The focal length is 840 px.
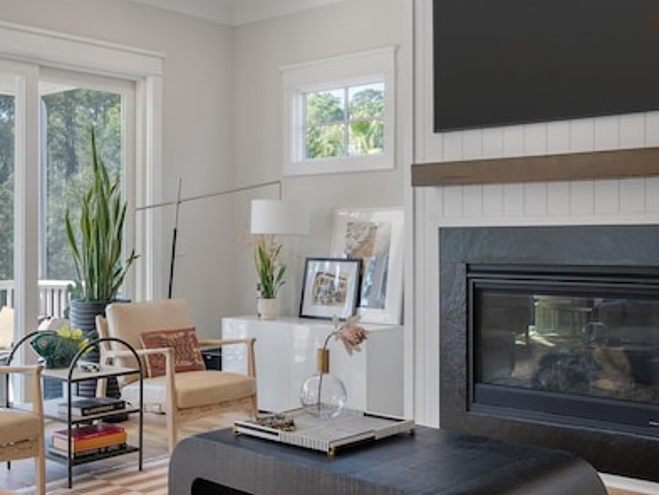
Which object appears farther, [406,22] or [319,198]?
[319,198]

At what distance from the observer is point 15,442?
139 inches

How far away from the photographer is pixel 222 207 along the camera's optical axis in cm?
630

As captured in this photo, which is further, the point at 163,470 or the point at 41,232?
the point at 41,232

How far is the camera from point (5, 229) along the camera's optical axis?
509cm

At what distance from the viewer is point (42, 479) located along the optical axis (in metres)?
3.62

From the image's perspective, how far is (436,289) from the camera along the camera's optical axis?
14.9 ft

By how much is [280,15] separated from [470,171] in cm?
251

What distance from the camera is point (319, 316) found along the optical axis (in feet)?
18.4

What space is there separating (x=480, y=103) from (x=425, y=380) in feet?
4.93

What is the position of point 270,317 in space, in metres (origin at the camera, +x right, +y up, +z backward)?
(-0.39, -0.47, -5.65)

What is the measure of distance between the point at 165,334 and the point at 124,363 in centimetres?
27

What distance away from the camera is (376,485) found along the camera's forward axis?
2.62 metres

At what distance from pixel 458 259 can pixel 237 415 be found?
1.85 meters

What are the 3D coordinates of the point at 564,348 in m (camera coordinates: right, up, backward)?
(1.14, -0.49, -4.11)

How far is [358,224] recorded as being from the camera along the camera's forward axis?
558 cm

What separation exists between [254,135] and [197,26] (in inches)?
34.9

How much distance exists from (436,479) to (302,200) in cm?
342

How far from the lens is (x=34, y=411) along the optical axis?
3657 mm

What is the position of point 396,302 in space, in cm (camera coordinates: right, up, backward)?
(42, -34, -526)

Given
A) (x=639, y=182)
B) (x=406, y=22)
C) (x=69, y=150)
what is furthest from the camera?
(x=69, y=150)

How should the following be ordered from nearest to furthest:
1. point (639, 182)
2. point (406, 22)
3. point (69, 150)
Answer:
point (639, 182) < point (406, 22) < point (69, 150)
